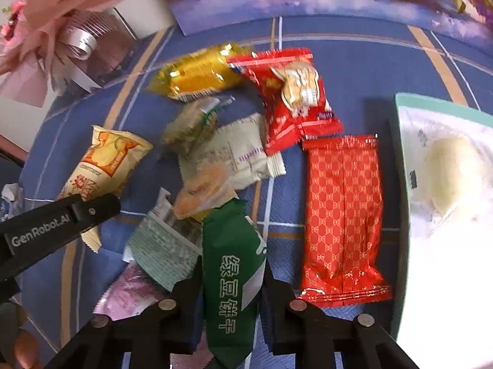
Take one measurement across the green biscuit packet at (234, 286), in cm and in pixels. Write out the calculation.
Actual size ~ 2.5 cm
Opposite edges: (202, 286), (261, 286)
Size in pixels = 261 - 202 = 59 px
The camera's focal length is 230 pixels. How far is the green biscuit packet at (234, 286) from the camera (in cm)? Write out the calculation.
Depth = focal length * actual size / size in pixels = 230 * 2.5 / 59 = 9.7 cm
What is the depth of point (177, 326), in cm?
7.0
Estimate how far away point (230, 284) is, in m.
0.091
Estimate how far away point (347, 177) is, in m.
0.134
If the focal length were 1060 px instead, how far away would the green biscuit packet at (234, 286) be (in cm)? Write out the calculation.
Depth = focal length * actual size / size in pixels = 1060 * 2.5 / 59 = 44.9 cm
